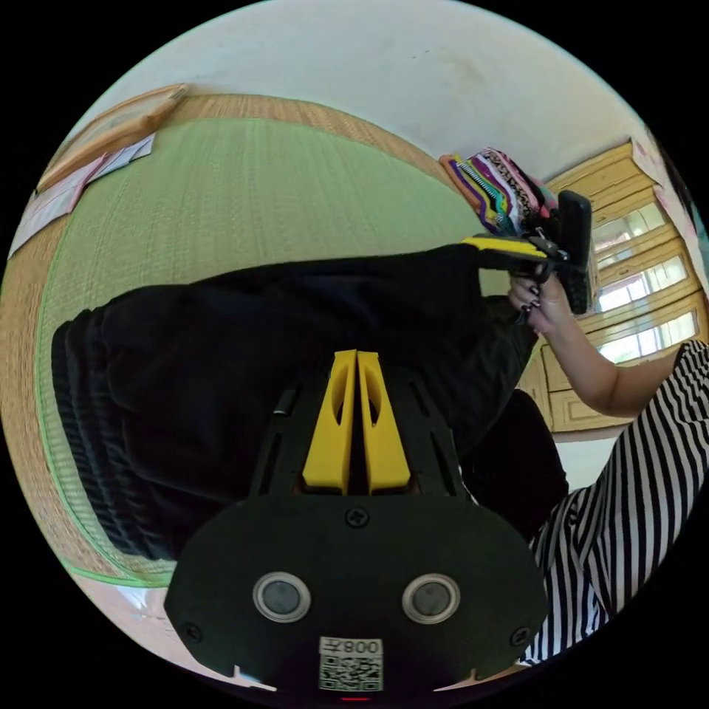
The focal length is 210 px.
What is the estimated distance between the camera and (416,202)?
0.508 metres

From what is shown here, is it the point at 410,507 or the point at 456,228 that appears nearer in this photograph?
the point at 410,507

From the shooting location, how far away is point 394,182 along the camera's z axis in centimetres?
47.7

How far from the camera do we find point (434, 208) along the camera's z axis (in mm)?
562

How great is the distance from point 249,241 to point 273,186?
5.86 inches

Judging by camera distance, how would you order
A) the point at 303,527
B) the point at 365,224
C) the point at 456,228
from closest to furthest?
the point at 303,527 → the point at 365,224 → the point at 456,228

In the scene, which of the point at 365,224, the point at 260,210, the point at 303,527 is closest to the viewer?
the point at 303,527

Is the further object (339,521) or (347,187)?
(347,187)

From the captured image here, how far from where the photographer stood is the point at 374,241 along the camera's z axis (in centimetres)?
36.6

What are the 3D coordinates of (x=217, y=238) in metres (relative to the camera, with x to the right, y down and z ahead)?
(-0.190, -0.167, 0.216)

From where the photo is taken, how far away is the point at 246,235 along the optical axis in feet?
0.781

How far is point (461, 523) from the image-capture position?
1.70 inches

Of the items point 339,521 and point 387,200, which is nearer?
point 339,521

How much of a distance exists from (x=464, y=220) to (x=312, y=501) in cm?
103.0

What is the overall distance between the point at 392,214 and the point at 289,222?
27.5 centimetres

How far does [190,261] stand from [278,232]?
5.30 inches

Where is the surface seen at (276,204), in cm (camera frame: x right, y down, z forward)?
(-13.3, -26.0, 27.1)

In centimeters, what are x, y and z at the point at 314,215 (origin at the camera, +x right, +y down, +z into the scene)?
(-7.4, -25.4, 30.5)

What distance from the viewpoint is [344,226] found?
0.335m

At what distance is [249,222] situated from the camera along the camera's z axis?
0.242 meters

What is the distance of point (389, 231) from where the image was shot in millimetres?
399

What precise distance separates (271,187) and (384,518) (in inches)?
17.45

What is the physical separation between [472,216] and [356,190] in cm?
78.1
